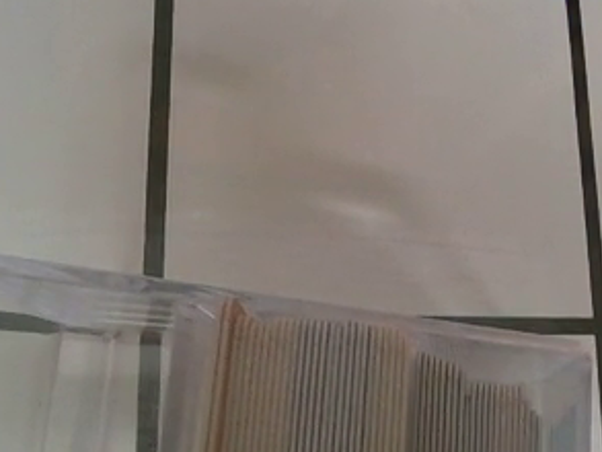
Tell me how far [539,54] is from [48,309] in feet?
0.41

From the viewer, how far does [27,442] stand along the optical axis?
0.15 meters

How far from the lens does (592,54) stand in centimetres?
19.8

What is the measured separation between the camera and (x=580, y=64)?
19.6 centimetres

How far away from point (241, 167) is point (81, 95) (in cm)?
3.5

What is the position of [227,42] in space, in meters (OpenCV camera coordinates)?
(-0.016, -0.040, 0.180)

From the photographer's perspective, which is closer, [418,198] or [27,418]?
[27,418]

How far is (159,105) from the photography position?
17.3 centimetres

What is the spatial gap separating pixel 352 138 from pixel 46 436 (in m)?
0.09

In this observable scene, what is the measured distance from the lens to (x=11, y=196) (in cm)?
16.3

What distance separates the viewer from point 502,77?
7.52 inches

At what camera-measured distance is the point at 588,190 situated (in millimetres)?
188

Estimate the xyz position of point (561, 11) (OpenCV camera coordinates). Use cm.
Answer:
(6.6, -5.4, 19.9)

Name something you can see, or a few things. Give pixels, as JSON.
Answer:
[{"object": "clear box", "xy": [38, 374]}]

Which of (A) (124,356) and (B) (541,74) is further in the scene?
(B) (541,74)

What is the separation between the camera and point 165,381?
160mm
